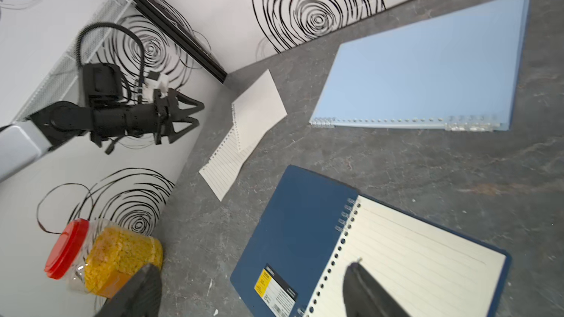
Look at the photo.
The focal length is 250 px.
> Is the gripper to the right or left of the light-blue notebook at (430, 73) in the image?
Left.
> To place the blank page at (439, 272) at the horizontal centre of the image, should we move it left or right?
Left.
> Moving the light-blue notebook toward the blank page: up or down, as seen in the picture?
Down.
